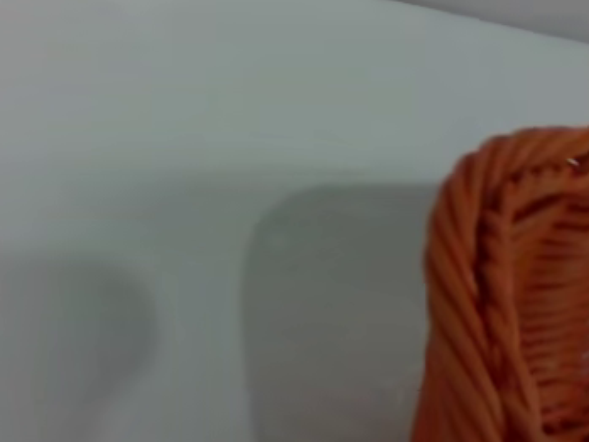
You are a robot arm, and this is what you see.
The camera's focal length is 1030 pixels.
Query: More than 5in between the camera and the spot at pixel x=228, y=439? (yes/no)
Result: Yes.
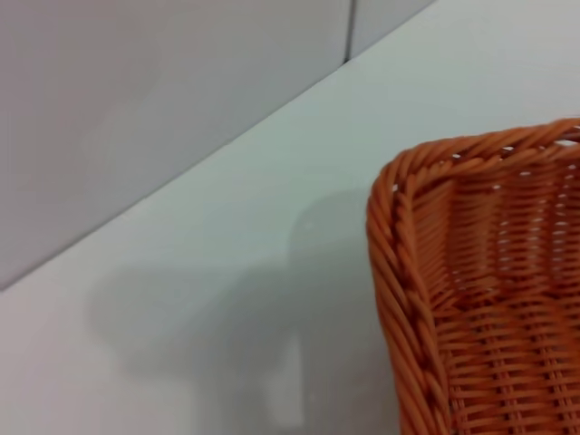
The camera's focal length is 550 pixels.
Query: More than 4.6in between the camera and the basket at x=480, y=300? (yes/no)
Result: Yes.
